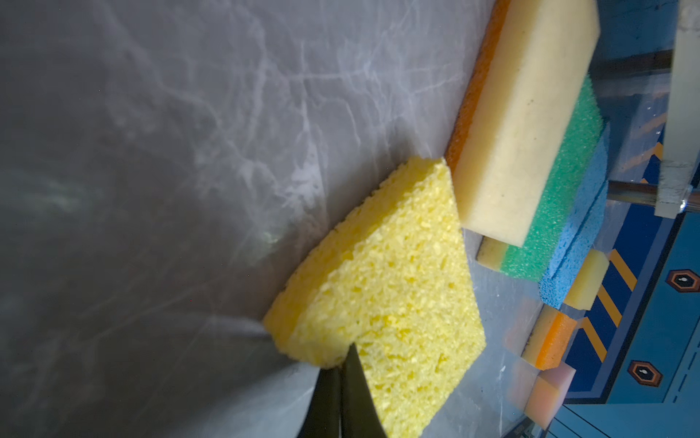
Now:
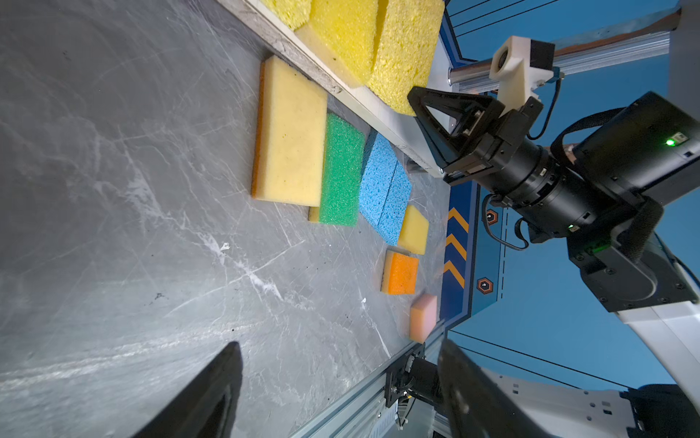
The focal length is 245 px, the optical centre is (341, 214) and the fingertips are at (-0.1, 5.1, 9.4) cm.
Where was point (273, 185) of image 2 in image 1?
[487, 201]
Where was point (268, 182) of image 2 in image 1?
[482, 194]
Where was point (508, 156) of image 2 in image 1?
out of view
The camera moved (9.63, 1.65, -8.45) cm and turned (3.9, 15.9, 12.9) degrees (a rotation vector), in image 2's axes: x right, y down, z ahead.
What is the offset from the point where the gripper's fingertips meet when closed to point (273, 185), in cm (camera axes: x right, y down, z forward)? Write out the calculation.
Same point in image 1: (487, 201)
Lens distortion: small
Without the rotation = (487, 201) rotated by (-3.9, -15.9, -12.9) degrees = (402, 197)
Shift in x = 402 - 273 = 129 px
Pixels from centre = 402 - 341 = 61 px
Depth = (focal length * move right - pixels from centre * move ahead) / shift = (245 * 9.63 - 61 * (-8.45)) / 129 = (2359.35 - (-515.45)) / 129 = 2874.8 / 129 = 22.3 cm
Right of the camera ≈ -6.1 cm
Down from the camera ≈ -2.5 cm
From the fingertips = (right, down, depth) - fingertips = (-6.1, -2.5, 22.3) - (-0.1, 5.1, 9.4) = (-6.0, -7.6, 12.9) cm
Between the fingers? no
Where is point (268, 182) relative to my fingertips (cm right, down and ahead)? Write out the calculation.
Same point in image 1: (482, 194)
Lens distortion: small
Without the rotation = (482, 194) rotated by (-3.9, -15.9, -12.9) degrees = (397, 191)
Shift in x = 397 - 268 = 129 px
Pixels from centre = 397 - 341 = 56 px
Depth = (focal length * move right - pixels from centre * move ahead) / shift = (245 * 9.63 - 56 * (-8.45)) / 129 = (2359.35 - (-473.2)) / 129 = 2832.55 / 129 = 22.0 cm
Right of the camera ≈ -6.5 cm
Down from the camera ≈ -2.7 cm
From the fingertips = (right, down, depth) - fingertips = (-6.5, -2.7, 22.0) - (-0.1, 5.1, 9.4) = (-6.4, -7.8, 12.6) cm
Between the fingers? no
